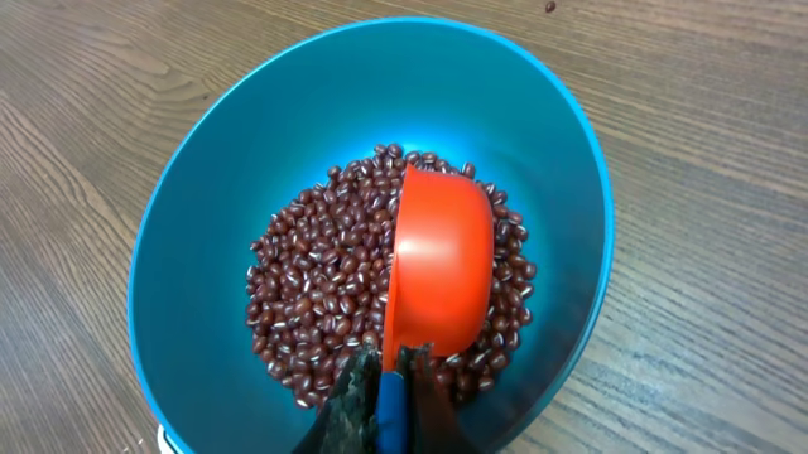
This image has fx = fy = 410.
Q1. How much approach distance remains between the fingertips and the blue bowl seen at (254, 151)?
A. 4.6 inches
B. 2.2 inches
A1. A

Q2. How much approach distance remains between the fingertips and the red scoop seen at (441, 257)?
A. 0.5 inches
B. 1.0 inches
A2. B

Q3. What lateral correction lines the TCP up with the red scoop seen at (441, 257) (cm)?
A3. Right: 1.1 centimetres

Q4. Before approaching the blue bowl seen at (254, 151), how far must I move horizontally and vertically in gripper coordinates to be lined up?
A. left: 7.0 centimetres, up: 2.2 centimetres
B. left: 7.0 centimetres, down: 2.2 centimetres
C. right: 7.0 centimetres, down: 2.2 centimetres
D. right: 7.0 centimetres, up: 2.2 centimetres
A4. A

